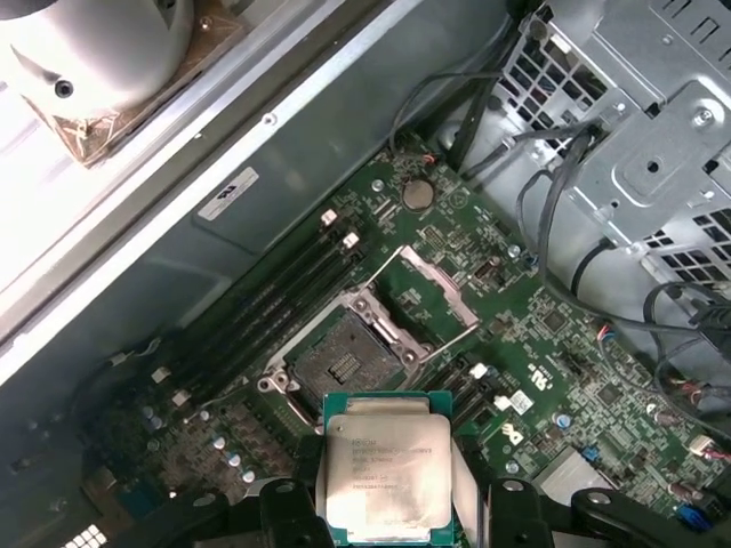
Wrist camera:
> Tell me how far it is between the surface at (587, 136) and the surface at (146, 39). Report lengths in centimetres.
~28.5 cm
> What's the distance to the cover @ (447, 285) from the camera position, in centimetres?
~30.0 cm
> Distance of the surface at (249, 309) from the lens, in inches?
~11.9 in
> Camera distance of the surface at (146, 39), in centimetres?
~30.1 cm
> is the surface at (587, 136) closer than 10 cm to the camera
Nope
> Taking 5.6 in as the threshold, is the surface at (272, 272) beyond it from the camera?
Yep
